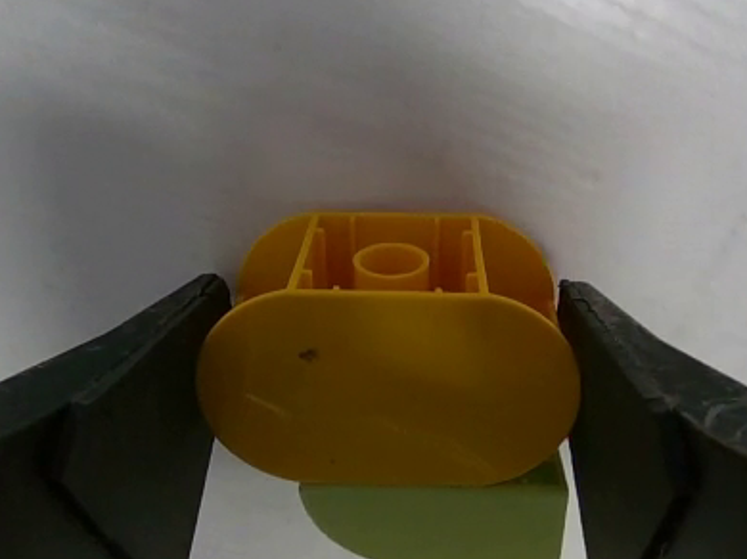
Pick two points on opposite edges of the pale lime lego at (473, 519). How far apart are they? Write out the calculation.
Real size ~ 4.3 cm
Edge pixels: (328, 537), (565, 508)
Size in pixels = sqrt((565 - 328)**2 + (537 - 508)**2) = 239 px
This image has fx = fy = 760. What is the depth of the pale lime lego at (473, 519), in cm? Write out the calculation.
Depth = focal length * real size / size in pixels = 760 * 4.3 / 239 = 13.7 cm
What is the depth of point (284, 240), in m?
0.141
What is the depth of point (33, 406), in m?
0.083
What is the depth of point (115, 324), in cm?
15.1
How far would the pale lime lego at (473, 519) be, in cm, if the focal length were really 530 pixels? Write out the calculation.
Depth = focal length * real size / size in pixels = 530 * 4.3 / 239 = 9.5 cm
